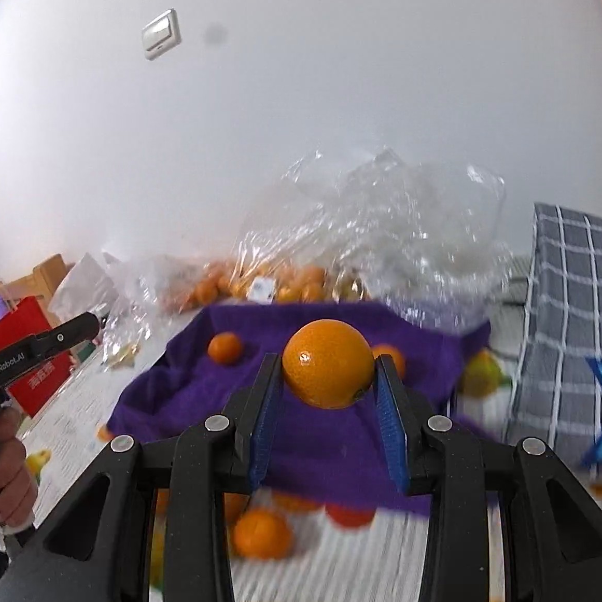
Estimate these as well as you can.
(1) Let me know whether the bigger orange near <326, 360> exceeds 2 inches in width.
Solution: No
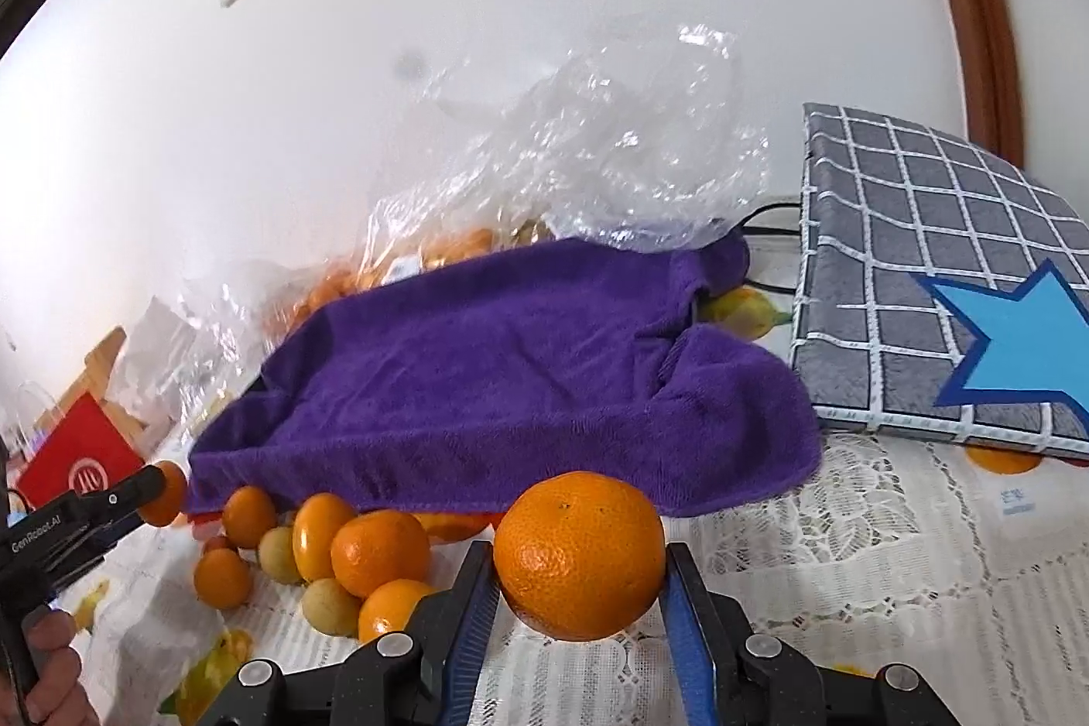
(2) Let me know whether the biggest orange near <580, 543> exceeds 0.92 inches in width.
Solution: Yes
